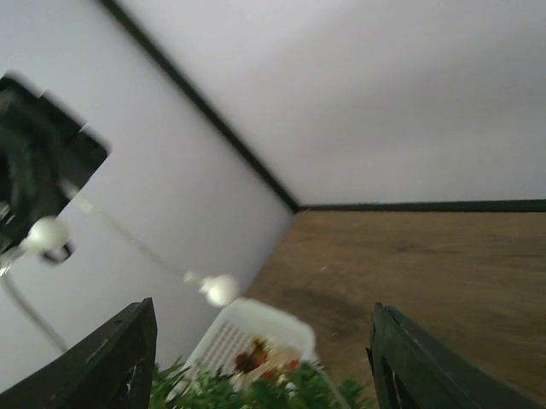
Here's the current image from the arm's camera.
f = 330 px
Measured only along the gripper's pointing direction, how far away from the fingertips is the white bulb @ (48, 234)?
Answer: In the gripper's forward direction, the gap from the tips to the white bulb @ (48, 234) measures 6.3 cm.
Tell me which way, left or right, the TCP should go for the white bulb @ (48, 234).
Answer: From the hand's current position, the white bulb @ (48, 234) is to the left.
